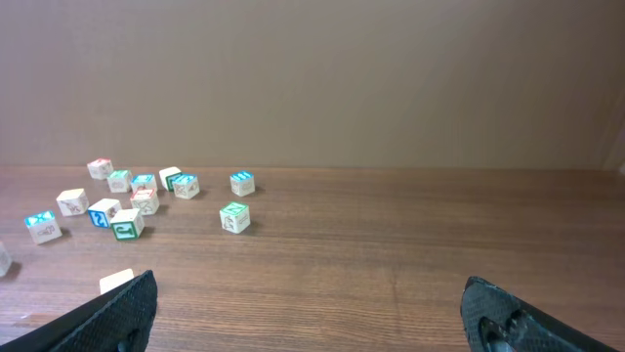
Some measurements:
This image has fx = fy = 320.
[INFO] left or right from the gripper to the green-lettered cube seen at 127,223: left
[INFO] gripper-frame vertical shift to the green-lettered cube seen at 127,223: down: 16 centimetres
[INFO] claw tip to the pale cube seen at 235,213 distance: 35 centimetres
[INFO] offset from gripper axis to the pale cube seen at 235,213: left: 10 centimetres and down: 15 centimetres
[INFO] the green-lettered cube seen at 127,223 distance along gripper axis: 28 centimetres
